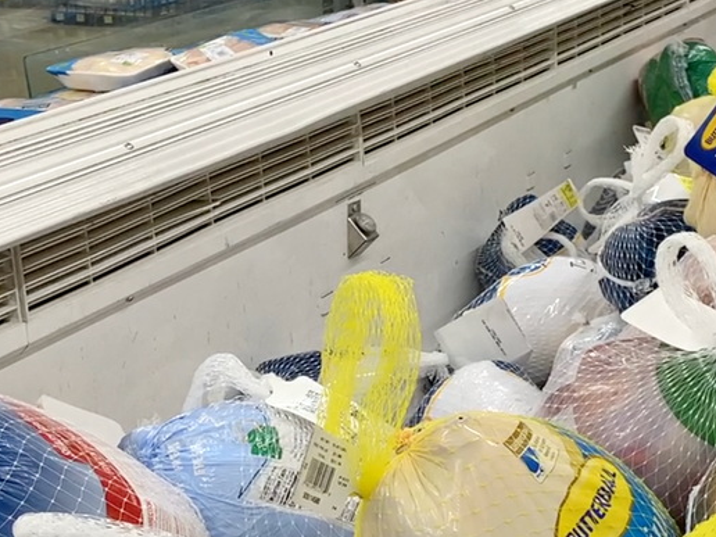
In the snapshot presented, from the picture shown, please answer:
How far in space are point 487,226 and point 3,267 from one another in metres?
0.99

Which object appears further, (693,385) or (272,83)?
(272,83)

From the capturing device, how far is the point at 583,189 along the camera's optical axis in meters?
2.11

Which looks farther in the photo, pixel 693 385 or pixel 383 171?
pixel 383 171

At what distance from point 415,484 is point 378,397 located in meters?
0.12

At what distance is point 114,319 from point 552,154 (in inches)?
42.4

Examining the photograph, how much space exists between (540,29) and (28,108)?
86cm

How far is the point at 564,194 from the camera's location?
2.15 meters

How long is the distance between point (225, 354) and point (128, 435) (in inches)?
6.9

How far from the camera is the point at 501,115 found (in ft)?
6.72

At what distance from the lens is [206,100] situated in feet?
5.28

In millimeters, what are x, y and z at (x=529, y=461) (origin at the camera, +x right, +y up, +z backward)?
(140, -158, -1017)

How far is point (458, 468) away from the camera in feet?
3.35

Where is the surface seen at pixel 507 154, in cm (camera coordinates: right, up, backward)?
(25, 19, -209)

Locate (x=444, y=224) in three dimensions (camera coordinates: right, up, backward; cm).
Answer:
(14, 7, -195)

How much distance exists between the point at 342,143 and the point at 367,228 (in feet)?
0.43

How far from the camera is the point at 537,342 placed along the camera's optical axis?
1.72 metres

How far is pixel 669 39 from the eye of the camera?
2574 mm

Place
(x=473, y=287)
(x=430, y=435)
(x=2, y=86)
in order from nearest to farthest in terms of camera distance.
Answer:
(x=430, y=435)
(x=473, y=287)
(x=2, y=86)

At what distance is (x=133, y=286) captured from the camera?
4.61 ft

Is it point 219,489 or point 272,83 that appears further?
point 272,83

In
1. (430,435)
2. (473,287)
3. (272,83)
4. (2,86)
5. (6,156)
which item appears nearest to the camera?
(430,435)

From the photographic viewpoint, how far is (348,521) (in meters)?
1.21
